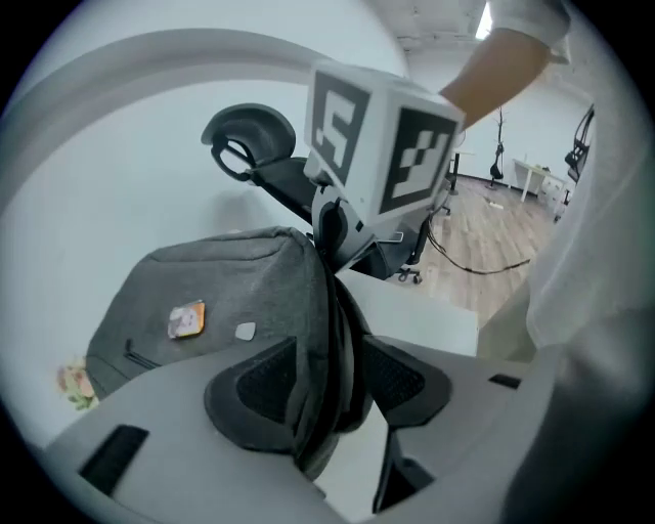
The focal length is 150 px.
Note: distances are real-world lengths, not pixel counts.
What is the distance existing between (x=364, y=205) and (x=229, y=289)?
16.2 cm

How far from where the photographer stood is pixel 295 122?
66.9cm

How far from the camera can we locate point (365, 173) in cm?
6.4

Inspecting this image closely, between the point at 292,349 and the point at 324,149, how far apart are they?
0.122 meters

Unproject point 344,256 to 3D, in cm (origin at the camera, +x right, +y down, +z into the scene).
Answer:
(1.6, -0.6, 15.8)

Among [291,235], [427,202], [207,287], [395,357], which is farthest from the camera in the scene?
[291,235]

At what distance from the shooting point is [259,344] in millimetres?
73

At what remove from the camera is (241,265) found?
0.185 metres

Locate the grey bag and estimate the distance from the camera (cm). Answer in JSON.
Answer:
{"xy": [220, 297], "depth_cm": 14.8}

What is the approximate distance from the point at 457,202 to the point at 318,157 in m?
2.163

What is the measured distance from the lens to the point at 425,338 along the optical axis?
0.439 feet

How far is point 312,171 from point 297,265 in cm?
9.1

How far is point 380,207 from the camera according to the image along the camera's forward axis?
76 millimetres

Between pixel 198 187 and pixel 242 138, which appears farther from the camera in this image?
pixel 198 187

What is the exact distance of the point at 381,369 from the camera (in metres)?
0.069

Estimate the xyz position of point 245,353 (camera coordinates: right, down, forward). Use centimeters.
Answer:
(-3.9, 4.4, 6.2)

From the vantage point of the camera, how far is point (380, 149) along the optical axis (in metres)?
0.052

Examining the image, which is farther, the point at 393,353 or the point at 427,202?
the point at 427,202
